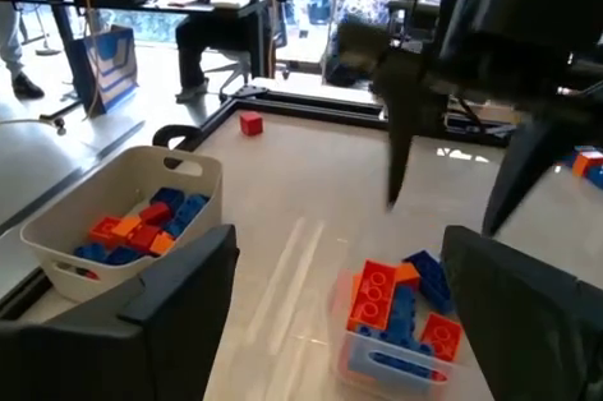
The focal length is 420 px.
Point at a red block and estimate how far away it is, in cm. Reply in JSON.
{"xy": [369, 313], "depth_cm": 36.3}
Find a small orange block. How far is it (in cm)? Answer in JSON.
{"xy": [165, 239], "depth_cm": 44.5}
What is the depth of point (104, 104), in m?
2.855
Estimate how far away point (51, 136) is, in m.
2.545
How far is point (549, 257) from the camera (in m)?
0.479
